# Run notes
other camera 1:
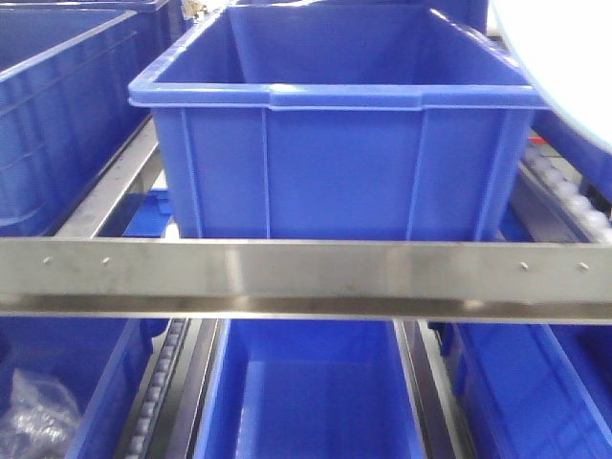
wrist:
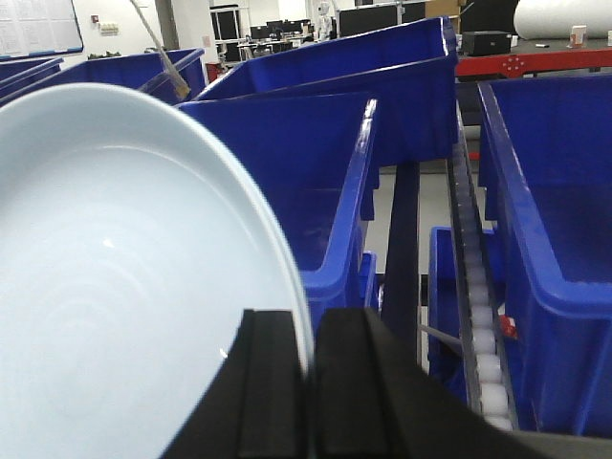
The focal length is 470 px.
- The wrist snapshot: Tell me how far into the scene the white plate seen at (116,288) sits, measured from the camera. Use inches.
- 6.1 inches
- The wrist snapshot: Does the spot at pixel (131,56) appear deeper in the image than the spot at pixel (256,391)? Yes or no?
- yes
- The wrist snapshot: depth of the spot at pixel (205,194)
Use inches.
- 5.8 inches
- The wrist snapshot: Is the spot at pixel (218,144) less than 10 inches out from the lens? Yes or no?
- yes
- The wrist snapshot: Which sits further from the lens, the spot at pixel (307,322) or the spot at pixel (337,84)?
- the spot at pixel (337,84)
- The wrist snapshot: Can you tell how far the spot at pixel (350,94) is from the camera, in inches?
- 29.3 inches
